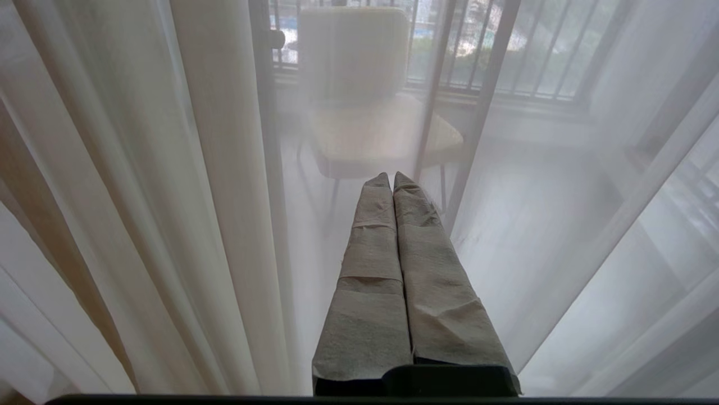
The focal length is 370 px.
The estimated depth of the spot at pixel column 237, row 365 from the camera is 72.8 cm.
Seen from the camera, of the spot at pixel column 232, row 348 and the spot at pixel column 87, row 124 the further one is the spot at pixel column 232, row 348.
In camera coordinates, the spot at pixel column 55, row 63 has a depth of 31.8 cm.
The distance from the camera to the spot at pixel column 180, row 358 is 63.3 cm.
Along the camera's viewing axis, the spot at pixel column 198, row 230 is 49.8 cm out.
